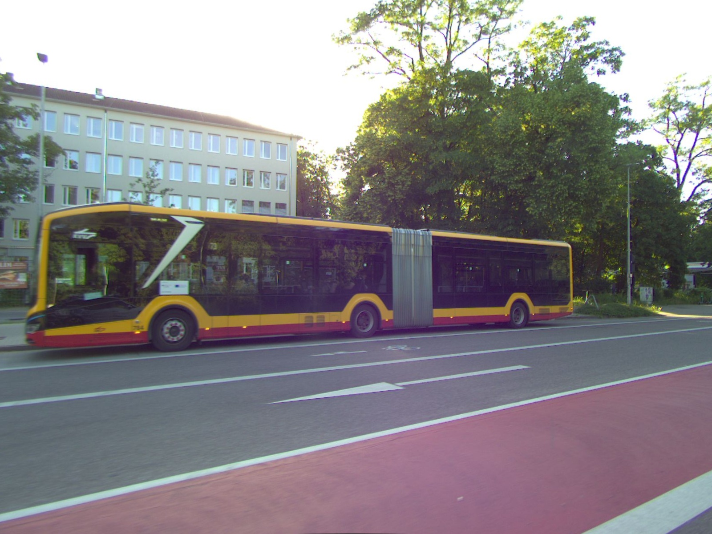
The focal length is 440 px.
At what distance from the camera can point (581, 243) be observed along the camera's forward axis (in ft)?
129

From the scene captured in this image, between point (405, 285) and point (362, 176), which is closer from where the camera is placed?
point (405, 285)

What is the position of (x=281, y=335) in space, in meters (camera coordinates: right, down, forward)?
(-2.12, 1.88, 12.49)

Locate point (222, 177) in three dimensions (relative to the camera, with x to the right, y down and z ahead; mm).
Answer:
(-14013, -9050, 46061)

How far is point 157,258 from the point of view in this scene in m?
11.5

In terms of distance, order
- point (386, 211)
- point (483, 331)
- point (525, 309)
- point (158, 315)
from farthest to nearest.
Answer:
1. point (386, 211)
2. point (525, 309)
3. point (483, 331)
4. point (158, 315)

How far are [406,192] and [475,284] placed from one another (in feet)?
36.6

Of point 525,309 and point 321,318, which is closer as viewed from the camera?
point 321,318

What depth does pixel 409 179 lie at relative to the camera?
2546cm

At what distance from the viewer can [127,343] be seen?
431 inches

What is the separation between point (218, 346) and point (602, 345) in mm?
8834

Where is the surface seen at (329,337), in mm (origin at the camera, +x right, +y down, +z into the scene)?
(-724, 1838, 11894)

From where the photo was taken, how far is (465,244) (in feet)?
48.8

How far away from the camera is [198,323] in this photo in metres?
10.2

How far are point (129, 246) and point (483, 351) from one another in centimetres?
792

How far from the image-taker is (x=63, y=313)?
8.80 meters

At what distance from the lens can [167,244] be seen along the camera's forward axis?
9932mm

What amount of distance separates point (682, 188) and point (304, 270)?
4535 centimetres

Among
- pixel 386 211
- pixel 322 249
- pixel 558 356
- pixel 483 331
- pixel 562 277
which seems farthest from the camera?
pixel 386 211

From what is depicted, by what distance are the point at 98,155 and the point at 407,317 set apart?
3981 cm

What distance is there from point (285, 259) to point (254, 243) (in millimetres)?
900

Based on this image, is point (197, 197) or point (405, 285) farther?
point (197, 197)

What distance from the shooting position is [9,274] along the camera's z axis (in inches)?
558
